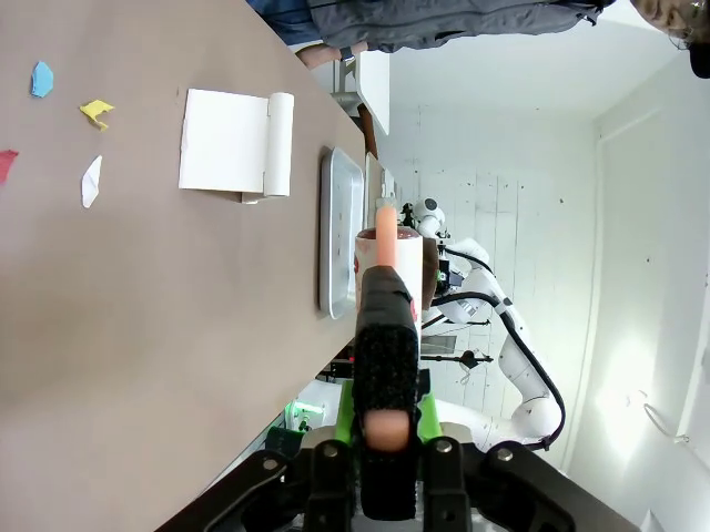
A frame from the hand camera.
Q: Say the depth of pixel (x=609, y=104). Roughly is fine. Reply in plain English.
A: In camera coordinates, pixel (x=609, y=104) has a depth of 2.65 m.
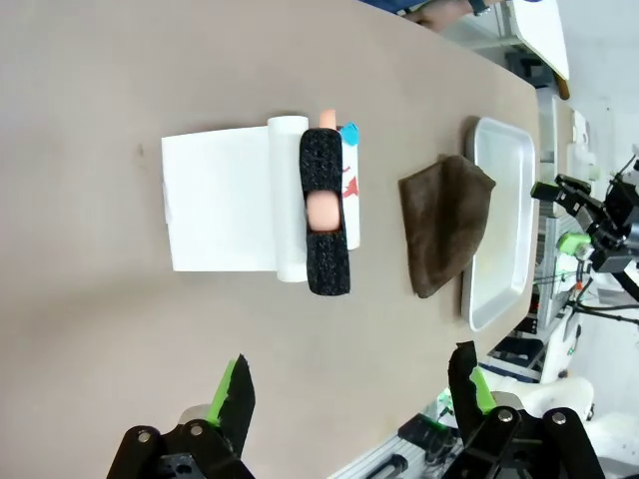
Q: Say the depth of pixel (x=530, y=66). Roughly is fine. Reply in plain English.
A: In camera coordinates, pixel (x=530, y=66) has a depth of 2.46 m.
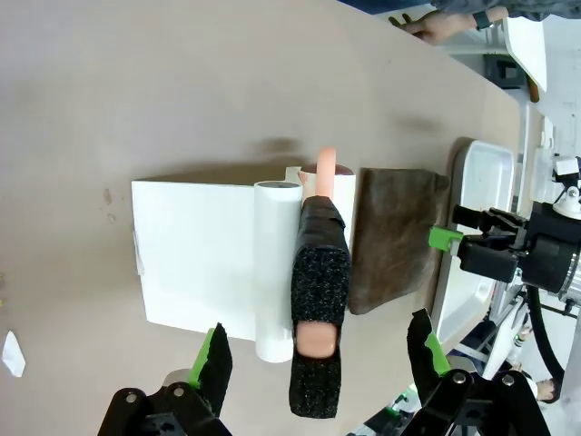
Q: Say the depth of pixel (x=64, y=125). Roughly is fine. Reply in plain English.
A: In camera coordinates, pixel (x=64, y=125) has a depth of 0.16 m.
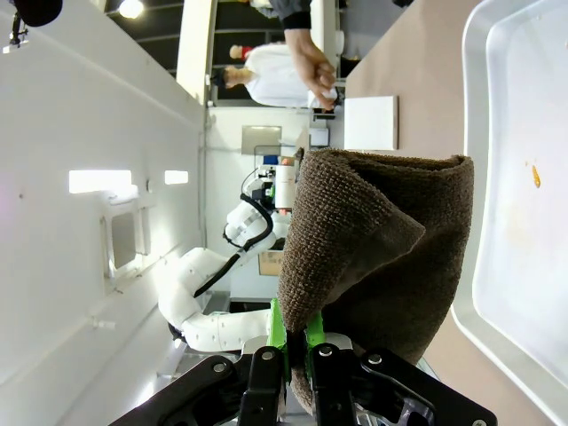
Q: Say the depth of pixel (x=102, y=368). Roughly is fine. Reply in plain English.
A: In camera coordinates, pixel (x=102, y=368) has a depth of 2.23 m.
